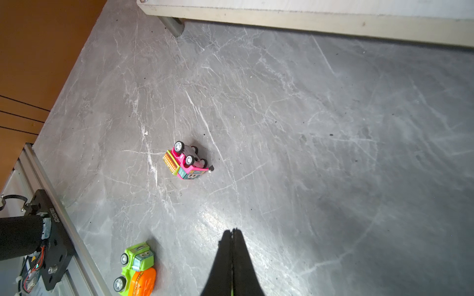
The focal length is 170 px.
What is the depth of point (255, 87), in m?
0.204
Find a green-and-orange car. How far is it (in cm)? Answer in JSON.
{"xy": [135, 283], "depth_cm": 18.2}
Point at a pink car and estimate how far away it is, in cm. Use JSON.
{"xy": [183, 161], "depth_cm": 18.8}
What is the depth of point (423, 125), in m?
0.133
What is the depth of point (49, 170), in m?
0.379
